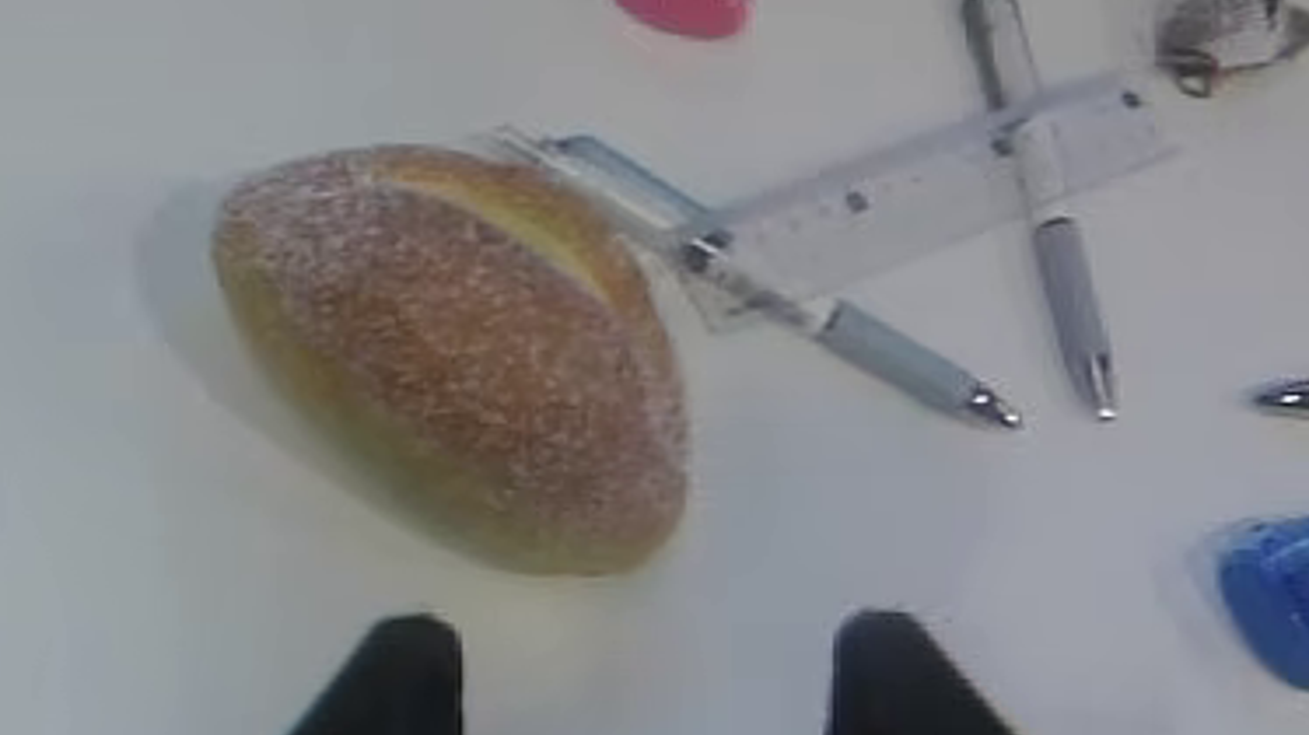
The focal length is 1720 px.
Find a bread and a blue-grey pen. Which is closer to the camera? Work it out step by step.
Bread: pixel (432, 299), depth ~ 33.1 cm
Blue-grey pen: pixel (992, 8), depth ~ 48.8 cm
Comparison: 33.1 < 48.8
Closer: bread
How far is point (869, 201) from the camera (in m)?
0.439
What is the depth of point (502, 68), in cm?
43.7
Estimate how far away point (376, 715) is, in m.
0.101
